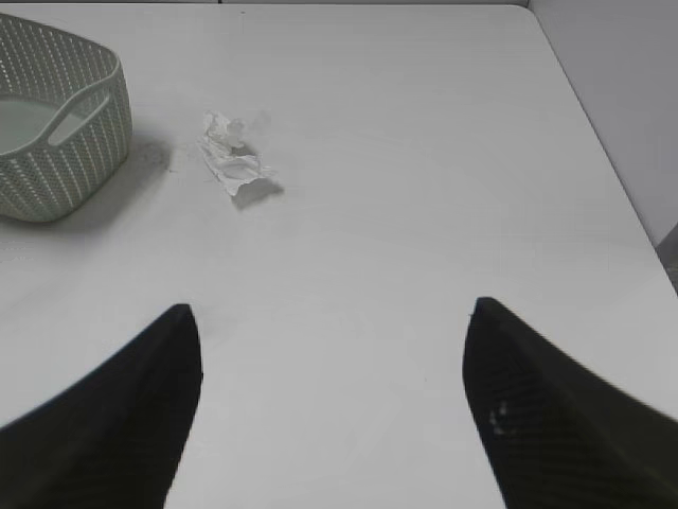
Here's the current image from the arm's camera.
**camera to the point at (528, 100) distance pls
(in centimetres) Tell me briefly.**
Roughly 55 cm.

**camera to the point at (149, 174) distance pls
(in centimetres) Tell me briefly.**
Roughly 47 cm.

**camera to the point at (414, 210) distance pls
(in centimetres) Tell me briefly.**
Roughly 45 cm.

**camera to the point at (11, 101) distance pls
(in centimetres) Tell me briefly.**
Roughly 53 cm.

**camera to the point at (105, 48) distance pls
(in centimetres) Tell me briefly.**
Roughly 43 cm.

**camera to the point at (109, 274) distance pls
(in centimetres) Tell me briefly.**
Roughly 41 cm.

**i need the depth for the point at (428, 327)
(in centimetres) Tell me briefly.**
38 cm or so.

